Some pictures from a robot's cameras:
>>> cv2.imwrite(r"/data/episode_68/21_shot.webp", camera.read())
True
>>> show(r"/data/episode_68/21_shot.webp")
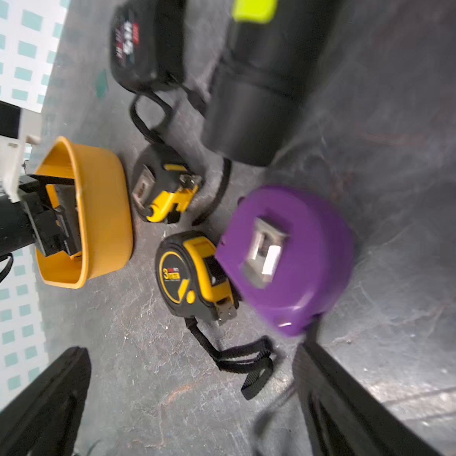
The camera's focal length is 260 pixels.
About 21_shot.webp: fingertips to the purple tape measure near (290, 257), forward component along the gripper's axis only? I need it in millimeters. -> 34 mm.
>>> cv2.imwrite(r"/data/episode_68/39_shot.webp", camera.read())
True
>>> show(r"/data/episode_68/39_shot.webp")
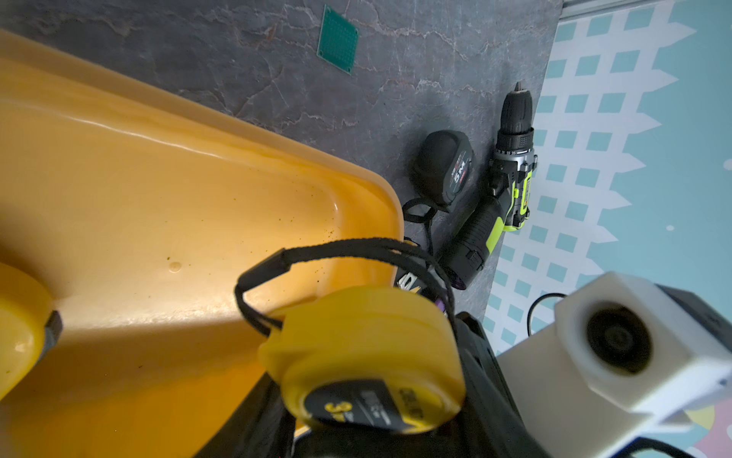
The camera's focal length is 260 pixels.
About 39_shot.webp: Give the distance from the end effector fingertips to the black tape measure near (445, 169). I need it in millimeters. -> 188 mm.
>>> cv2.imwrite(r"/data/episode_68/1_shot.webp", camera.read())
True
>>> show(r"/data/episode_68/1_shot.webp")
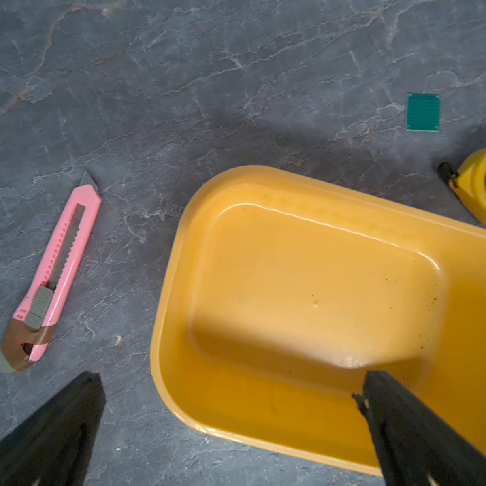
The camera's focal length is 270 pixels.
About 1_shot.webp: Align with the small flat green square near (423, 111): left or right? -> Right.
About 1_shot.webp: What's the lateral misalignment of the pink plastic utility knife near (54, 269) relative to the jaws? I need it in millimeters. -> Left by 140 mm.
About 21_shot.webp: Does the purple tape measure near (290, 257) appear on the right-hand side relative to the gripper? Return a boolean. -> True
